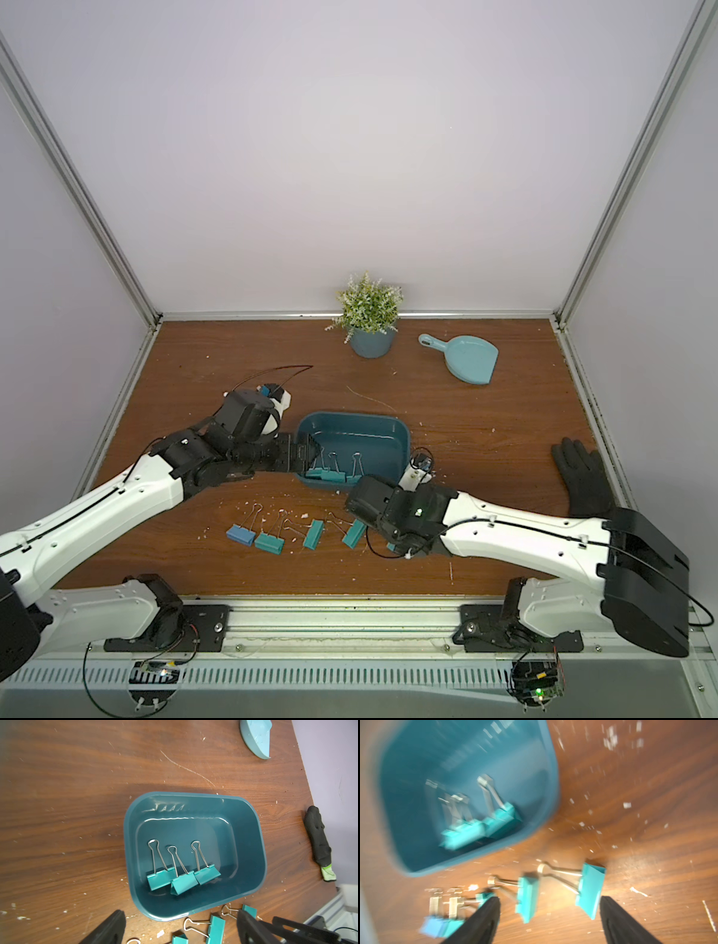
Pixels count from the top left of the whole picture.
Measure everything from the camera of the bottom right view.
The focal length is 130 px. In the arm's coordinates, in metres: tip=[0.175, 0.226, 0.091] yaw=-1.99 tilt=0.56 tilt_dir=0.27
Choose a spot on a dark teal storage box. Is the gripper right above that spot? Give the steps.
Dark teal storage box: pixel (408, 758)
Going straight down, the gripper lands at: (567, 872)
Offset right in the picture ≈ -0.225 m
Offset up in the picture ≈ 0.146 m
Picture right, in the arm's axes = (cos(yaw), sin(yaw)) = (cos(-1.99), sin(-1.99)) = (-0.407, -0.913)
Picture up, in the arm's axes = (-sin(yaw), cos(yaw)) = (0.913, -0.407)
Move = offset right * picture right + offset up * picture up = -0.225 * (-0.407, -0.913) + 0.146 * (0.913, -0.407) = (0.225, 0.146) m
New position = tip + move = (0.175, 0.226) + (0.225, 0.146) = (0.400, 0.372) m
Distance to move = sqrt(0.225^2 + 0.146^2) = 0.268 m
Lined up (within 0.02 m)? 0.268 >= 0.02, so no
